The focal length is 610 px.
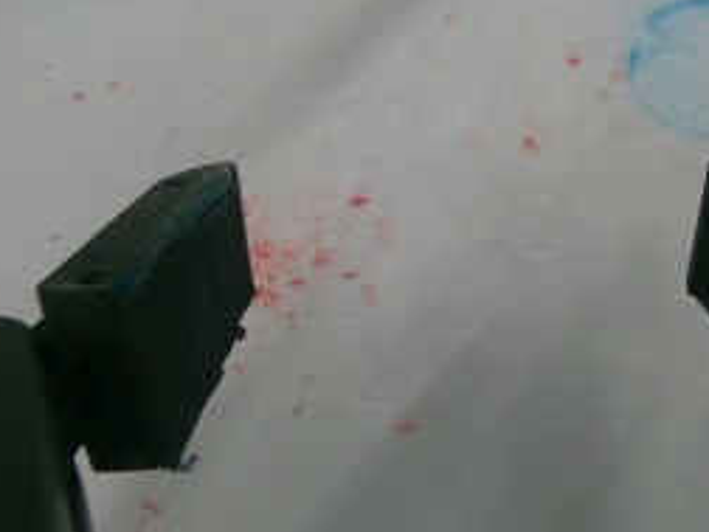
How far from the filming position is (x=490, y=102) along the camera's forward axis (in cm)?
15.9

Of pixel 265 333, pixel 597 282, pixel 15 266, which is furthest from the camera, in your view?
pixel 15 266

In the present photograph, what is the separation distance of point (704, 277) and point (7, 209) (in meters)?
0.190

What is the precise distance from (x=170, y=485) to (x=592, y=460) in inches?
3.53

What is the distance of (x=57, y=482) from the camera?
0.059 m

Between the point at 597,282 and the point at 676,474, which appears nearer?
the point at 676,474

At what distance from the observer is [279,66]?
19.0 cm

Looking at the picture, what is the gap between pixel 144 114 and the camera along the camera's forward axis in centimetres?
19.8

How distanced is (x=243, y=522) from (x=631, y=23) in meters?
0.157

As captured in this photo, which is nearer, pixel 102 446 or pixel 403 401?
pixel 102 446

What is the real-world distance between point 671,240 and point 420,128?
71 mm

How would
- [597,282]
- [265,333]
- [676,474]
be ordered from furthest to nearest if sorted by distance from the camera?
[265,333]
[597,282]
[676,474]

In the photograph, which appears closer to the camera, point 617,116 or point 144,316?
point 144,316

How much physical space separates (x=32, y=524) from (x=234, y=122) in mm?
145

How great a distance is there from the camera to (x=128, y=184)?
7.32 inches

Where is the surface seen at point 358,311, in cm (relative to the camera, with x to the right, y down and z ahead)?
(0.1, 1.0, 14.5)

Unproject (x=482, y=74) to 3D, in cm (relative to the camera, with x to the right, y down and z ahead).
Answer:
(3.6, -5.3, 16.5)

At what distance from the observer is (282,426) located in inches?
5.45

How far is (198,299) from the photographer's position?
93 mm

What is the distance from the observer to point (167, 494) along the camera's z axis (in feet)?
0.459

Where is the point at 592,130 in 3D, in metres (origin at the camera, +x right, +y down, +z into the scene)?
(0.060, -0.034, 0.146)

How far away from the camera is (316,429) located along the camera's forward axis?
5.34 inches

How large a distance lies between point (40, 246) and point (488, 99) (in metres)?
0.131
